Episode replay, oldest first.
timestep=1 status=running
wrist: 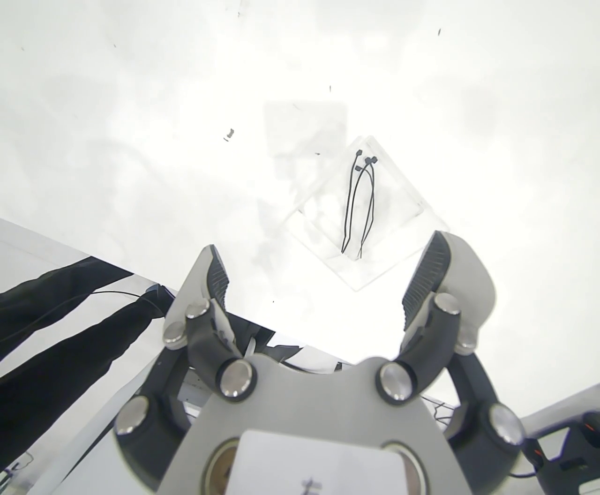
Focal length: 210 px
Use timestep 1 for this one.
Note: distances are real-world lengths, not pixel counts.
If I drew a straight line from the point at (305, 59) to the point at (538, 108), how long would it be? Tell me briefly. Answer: Straight line: 0.172 m.
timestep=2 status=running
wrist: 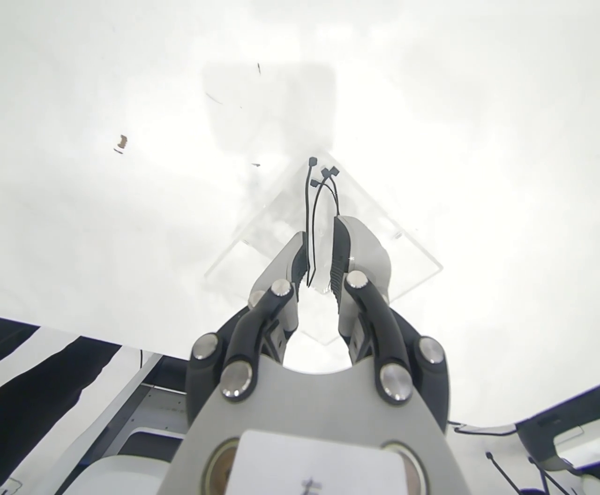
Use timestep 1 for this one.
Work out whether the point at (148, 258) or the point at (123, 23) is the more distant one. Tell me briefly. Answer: Looks like the point at (148, 258).
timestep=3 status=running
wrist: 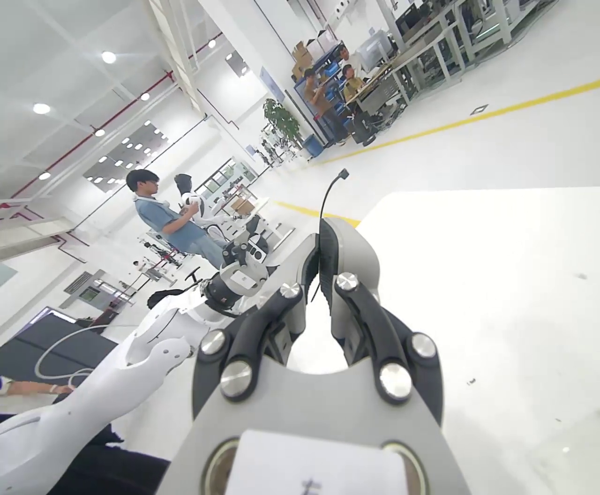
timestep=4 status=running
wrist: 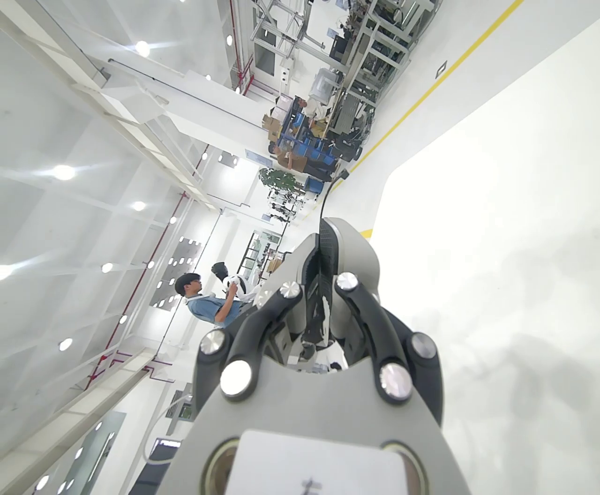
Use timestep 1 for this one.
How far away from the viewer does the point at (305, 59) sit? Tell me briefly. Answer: Somewhere near 0.151 m.
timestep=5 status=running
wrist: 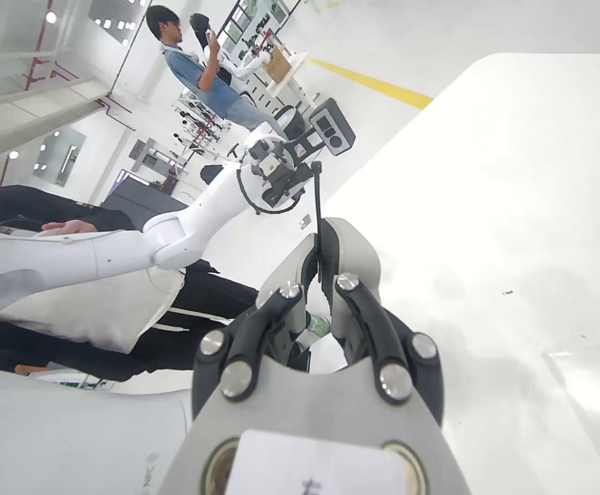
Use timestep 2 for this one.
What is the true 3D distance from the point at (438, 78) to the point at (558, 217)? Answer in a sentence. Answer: My estimate is 0.130 m.
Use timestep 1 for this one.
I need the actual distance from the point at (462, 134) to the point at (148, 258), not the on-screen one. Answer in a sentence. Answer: My estimate is 0.337 m.
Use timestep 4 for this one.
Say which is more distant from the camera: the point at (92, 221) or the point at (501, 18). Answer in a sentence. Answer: It would be the point at (92, 221).
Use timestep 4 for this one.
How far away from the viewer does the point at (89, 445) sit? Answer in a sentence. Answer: Its depth is about 4.763 m.
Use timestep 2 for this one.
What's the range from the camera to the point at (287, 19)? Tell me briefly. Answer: Close to 0.095 m.
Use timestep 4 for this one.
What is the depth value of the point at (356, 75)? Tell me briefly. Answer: Depth: 3.728 m.
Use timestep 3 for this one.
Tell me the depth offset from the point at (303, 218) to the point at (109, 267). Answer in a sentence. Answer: That's about 2.298 m.
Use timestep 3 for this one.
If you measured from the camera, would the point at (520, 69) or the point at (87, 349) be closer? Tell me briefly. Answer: Going with the point at (520, 69).
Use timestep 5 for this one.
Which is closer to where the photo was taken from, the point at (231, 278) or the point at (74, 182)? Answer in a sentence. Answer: It looks like the point at (231, 278) is nearer.
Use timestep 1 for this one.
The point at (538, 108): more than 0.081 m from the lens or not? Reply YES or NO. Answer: YES.
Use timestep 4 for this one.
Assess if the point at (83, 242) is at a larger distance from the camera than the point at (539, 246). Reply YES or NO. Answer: YES.
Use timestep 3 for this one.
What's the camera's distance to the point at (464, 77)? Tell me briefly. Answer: About 2.990 m from the camera.
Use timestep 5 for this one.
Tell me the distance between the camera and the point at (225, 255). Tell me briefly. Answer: Around 2.799 m.
